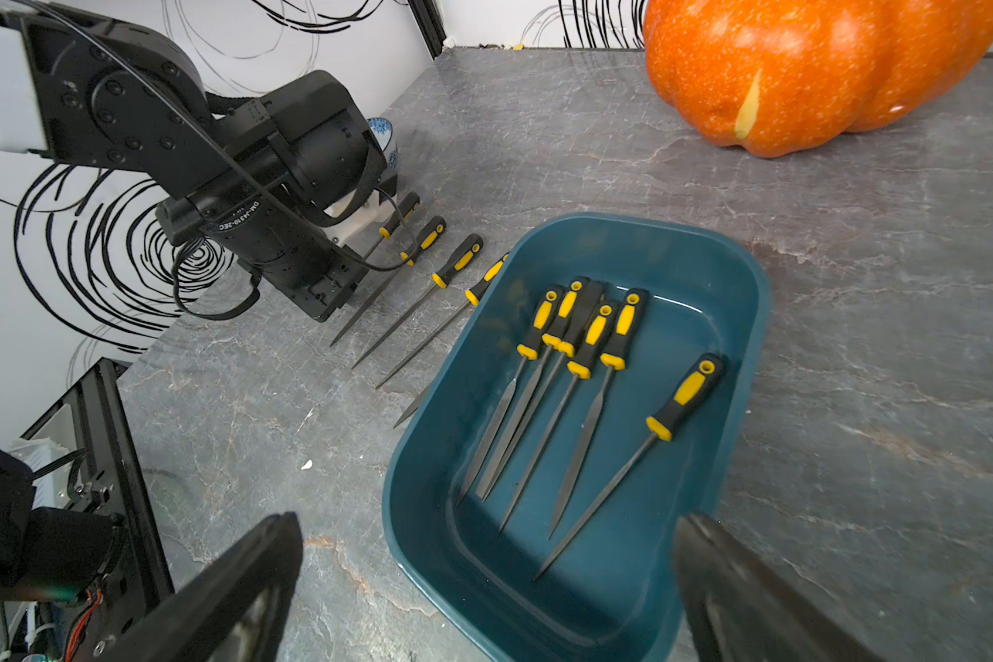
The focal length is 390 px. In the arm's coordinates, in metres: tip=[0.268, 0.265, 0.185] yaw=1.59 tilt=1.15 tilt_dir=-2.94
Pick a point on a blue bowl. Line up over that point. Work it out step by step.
Blue bowl: at (601, 609)
Spot straight below the gripper: (601, 589)
Gap right in the image ≈ -0.001 m
Gap up in the image ≈ -0.009 m
Image right, in the arm's axes = (cos(yaw), sin(yaw)) = (cos(1.59), sin(1.59)) = (-0.019, 1.000)
Image up, in the arm's axes = (-sin(yaw), cos(yaw)) = (-1.000, -0.019)
Move = gap right × image right + gap up × image up = -0.001 × (-0.019, 1.000) + (-0.009) × (-1.000, -0.019) = (0.009, -0.001) m
Goal = tip + move = (0.268, 0.265) + (0.009, -0.001) = (0.277, 0.264) m
Distance to move = √(0.009² + (-0.001)²) = 0.009 m
Lined up to begin with (within 0.02 m)? 0.009 < 0.02, so yes
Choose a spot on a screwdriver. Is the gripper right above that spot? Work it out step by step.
Screwdriver: at (695, 387)
Spot straight below the gripper: (601, 589)
Gap right in the image ≈ 0.076 m
Gap up in the image ≈ 0.096 m
Image right, in the arm's axes = (cos(yaw), sin(yaw)) = (cos(1.59), sin(1.59)) = (-0.019, 1.000)
Image up, in the arm's axes = (-sin(yaw), cos(yaw)) = (-1.000, -0.019)
Move = gap right × image right + gap up × image up = 0.076 × (-0.019, 1.000) + 0.096 × (-1.000, -0.019) = (-0.097, 0.074) m
Goal = tip + move = (0.268, 0.265) + (-0.097, 0.074) = (0.171, 0.339) m
Distance to move = √((-0.097)² + 0.074²) = 0.122 m
Lined up (within 0.02 m)? 0.122 ≥ 0.02, so no
